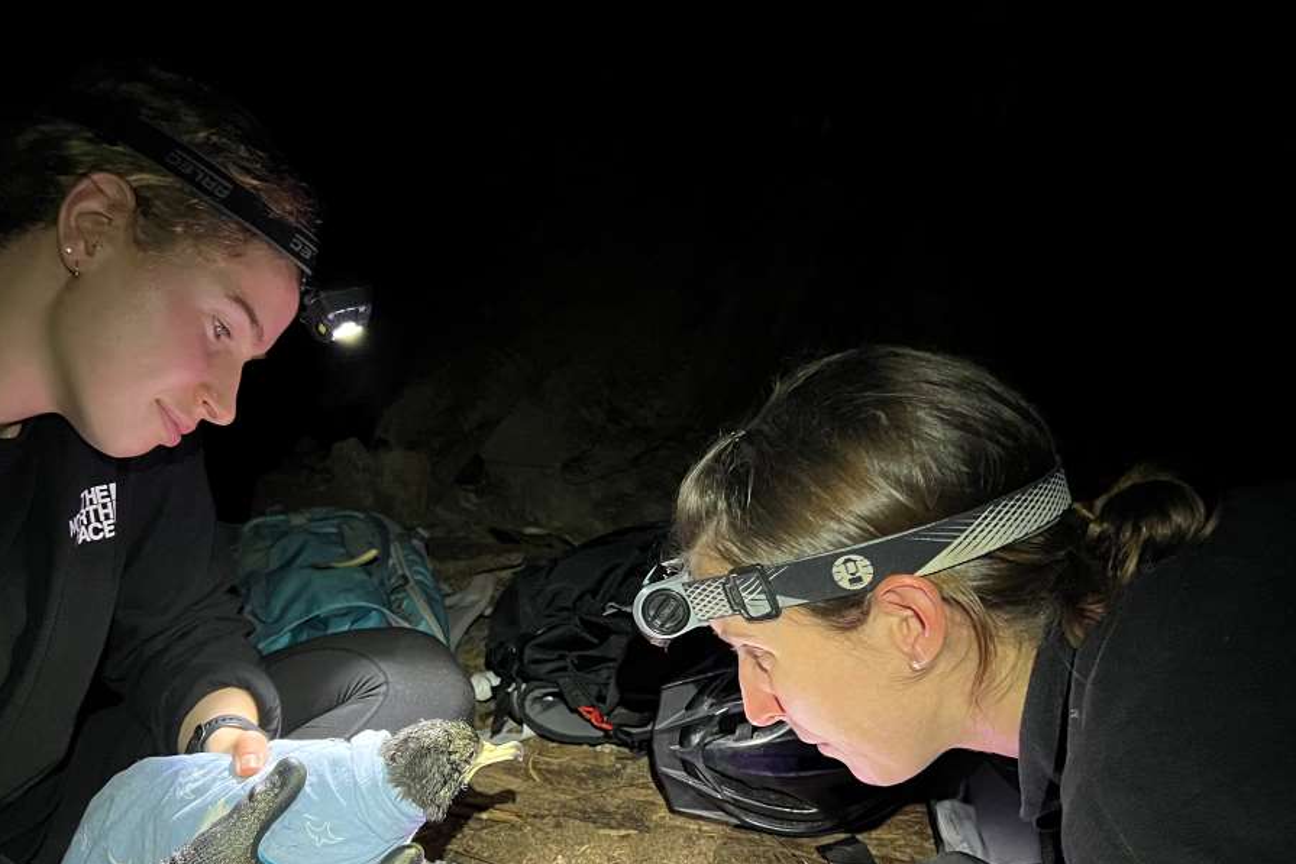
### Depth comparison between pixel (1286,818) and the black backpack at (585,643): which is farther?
The black backpack at (585,643)

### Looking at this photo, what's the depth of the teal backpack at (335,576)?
1355 millimetres

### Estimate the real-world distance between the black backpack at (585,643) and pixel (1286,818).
816 millimetres

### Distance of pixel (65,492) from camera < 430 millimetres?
No

